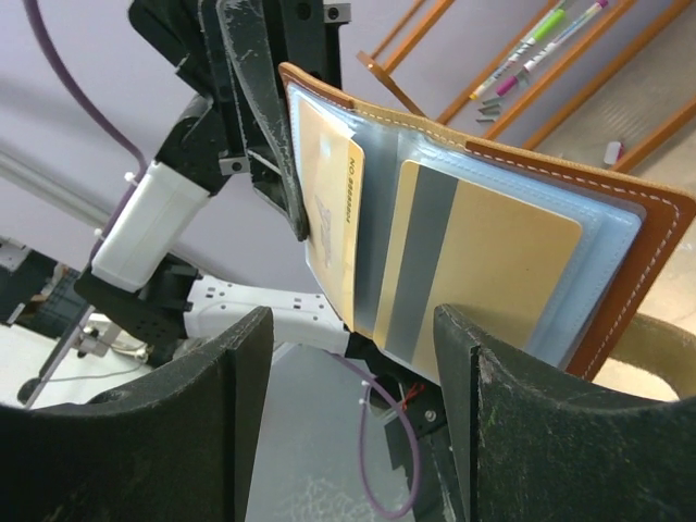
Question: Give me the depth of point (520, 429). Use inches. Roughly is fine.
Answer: Around 3 in.

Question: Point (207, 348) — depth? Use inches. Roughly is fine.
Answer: Around 4 in.

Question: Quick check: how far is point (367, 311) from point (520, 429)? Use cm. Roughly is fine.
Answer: Around 11 cm.

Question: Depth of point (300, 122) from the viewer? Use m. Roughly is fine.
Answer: Around 0.17 m.

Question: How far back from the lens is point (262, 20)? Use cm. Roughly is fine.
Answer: Around 21 cm.

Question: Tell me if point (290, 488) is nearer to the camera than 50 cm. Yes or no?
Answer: No.

